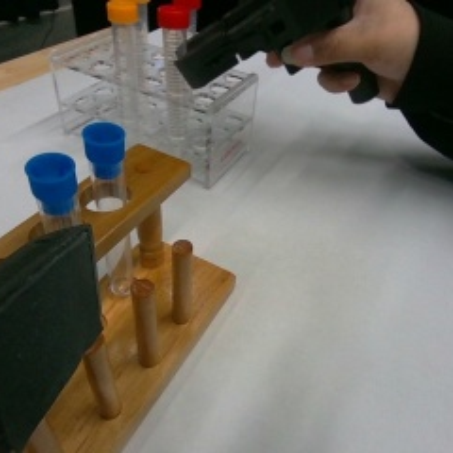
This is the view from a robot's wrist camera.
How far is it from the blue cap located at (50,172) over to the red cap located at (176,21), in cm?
17.7 centimeters

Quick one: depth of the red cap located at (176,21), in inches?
10.8 inches

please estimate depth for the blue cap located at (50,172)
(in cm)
14.4 centimeters

